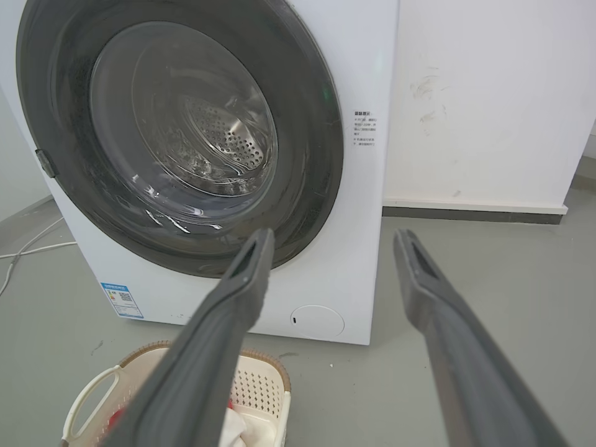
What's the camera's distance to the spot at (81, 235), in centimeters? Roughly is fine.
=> 65 centimeters
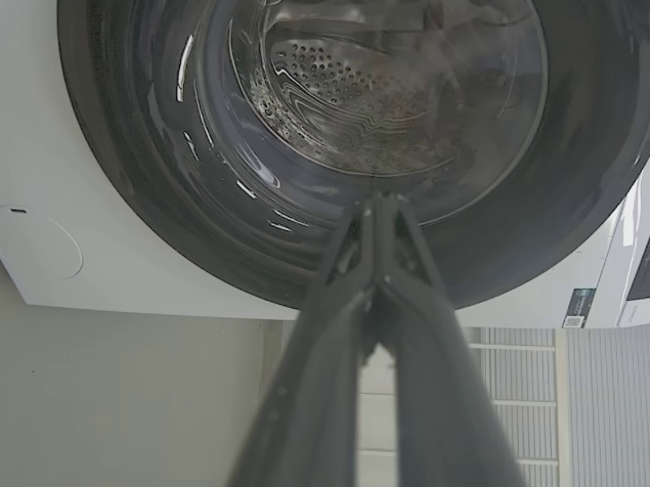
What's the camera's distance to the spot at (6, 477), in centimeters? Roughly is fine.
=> 74 centimeters
